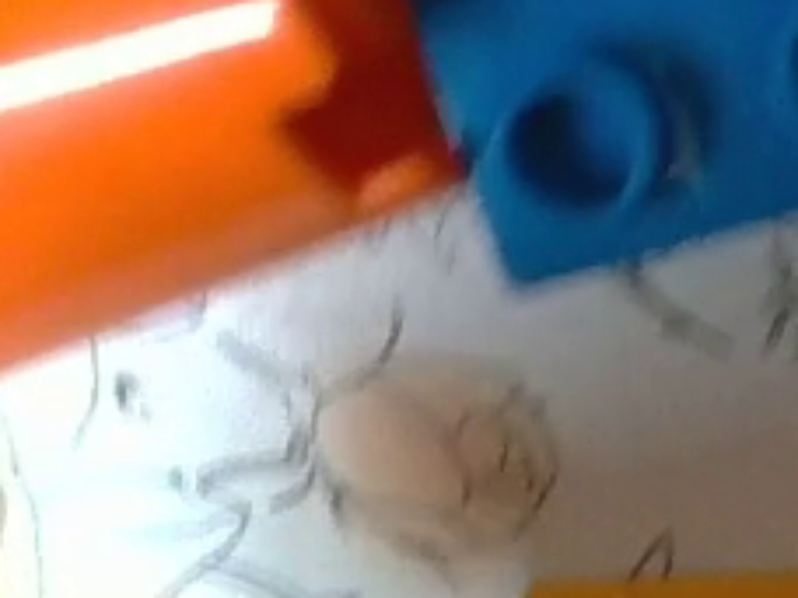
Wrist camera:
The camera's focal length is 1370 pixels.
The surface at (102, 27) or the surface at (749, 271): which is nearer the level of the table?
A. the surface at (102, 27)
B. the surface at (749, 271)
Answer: B
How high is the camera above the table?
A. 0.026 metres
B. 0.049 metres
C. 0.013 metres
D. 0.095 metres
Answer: D
